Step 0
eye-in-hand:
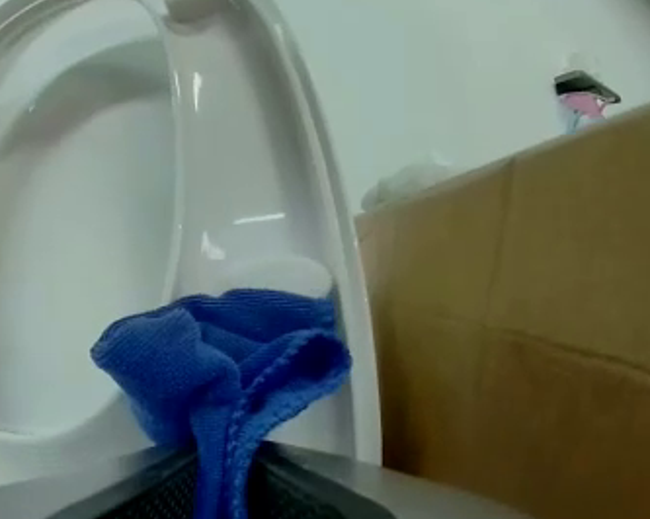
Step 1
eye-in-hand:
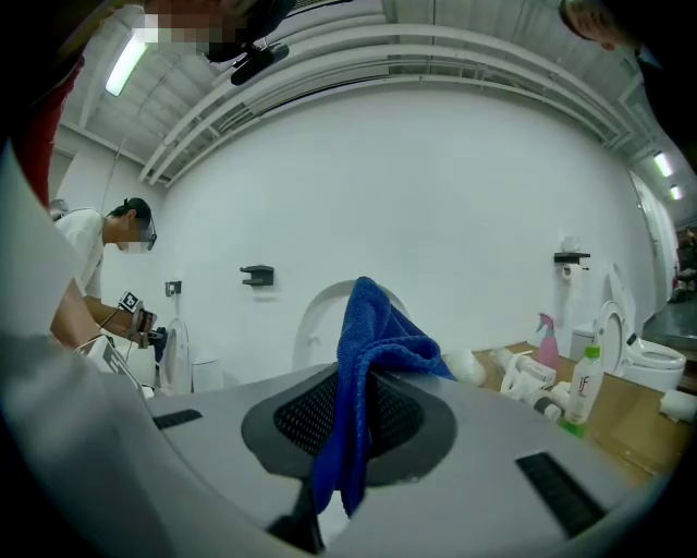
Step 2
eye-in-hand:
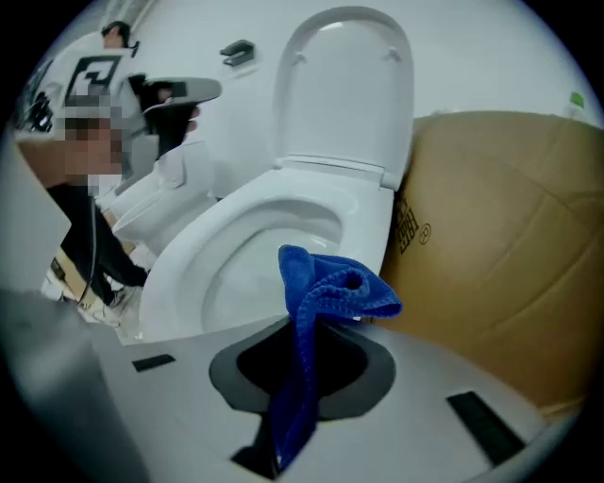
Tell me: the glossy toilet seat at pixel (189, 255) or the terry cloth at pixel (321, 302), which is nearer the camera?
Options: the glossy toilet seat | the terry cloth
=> the terry cloth
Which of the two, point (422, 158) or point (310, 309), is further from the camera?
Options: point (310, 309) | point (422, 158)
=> point (422, 158)
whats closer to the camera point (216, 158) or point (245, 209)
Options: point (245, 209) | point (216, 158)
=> point (245, 209)
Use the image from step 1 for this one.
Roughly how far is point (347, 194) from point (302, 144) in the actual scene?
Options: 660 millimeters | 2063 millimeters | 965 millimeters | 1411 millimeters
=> 660 millimeters
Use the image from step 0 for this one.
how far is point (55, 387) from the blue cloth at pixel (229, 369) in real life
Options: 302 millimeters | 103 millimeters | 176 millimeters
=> 176 millimeters
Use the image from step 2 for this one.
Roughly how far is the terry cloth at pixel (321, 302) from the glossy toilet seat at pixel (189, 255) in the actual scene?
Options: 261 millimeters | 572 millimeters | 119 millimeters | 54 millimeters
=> 261 millimeters
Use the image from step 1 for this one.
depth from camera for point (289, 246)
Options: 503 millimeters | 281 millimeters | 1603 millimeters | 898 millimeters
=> 898 millimeters
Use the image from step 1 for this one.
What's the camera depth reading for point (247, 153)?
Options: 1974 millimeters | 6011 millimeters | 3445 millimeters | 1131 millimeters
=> 1131 millimeters
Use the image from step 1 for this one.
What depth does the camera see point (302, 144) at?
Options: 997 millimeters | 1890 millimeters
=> 997 millimeters
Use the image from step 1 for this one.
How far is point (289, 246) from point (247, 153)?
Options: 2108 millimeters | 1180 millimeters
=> 1180 millimeters
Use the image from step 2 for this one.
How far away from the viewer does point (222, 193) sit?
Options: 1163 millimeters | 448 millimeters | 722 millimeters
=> 1163 millimeters
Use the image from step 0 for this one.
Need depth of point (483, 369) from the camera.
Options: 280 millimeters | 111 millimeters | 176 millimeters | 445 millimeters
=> 111 millimeters
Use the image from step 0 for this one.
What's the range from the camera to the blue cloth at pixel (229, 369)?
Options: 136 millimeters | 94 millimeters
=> 94 millimeters
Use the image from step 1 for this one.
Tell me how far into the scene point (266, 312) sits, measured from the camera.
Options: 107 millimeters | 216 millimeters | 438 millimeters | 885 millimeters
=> 885 millimeters
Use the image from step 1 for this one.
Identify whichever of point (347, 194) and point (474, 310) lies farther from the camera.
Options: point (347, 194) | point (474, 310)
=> point (347, 194)
